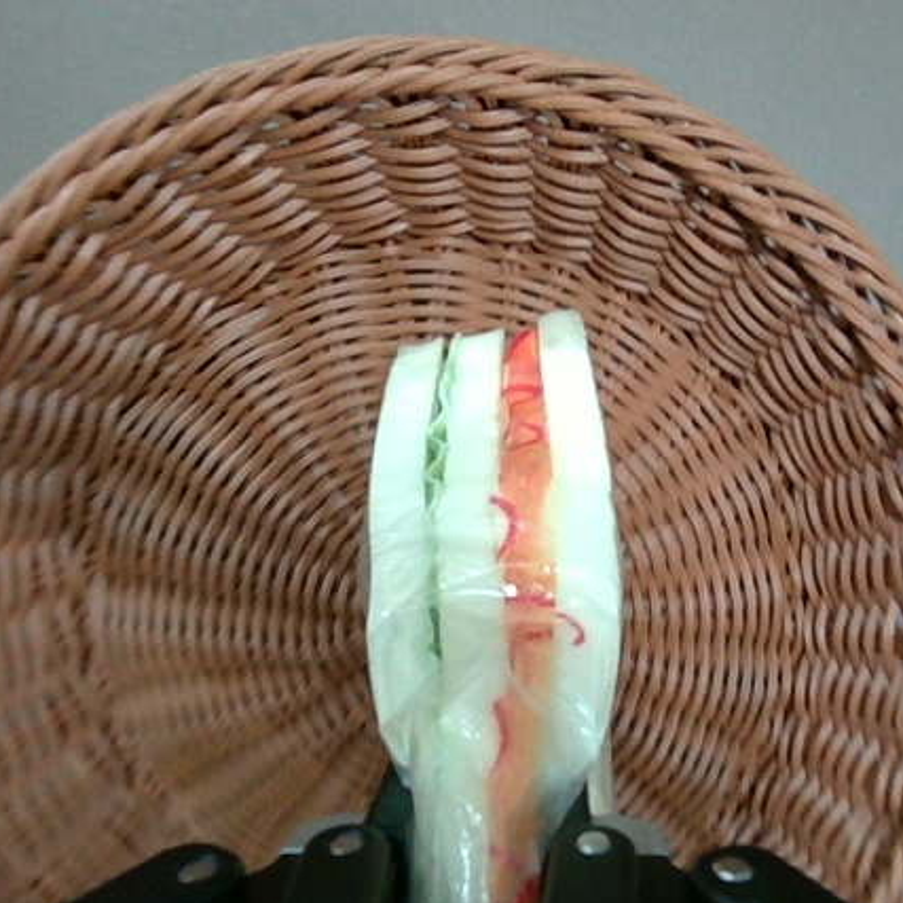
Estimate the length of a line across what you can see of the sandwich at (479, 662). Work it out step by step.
True size: about 4.4 cm
Opposite edges: (369, 662), (618, 662)
Size in the image = 618 - 369 = 249 px
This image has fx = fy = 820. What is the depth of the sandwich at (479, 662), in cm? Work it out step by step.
Depth = focal length * true size / size in the image = 820 * 4.4 / 249 = 14.5 cm
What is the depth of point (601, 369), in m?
0.239
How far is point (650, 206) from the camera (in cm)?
21.0
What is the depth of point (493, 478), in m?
0.153
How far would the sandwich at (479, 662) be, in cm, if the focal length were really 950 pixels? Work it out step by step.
Depth = focal length * true size / size in the image = 950 * 4.4 / 249 = 16.8 cm
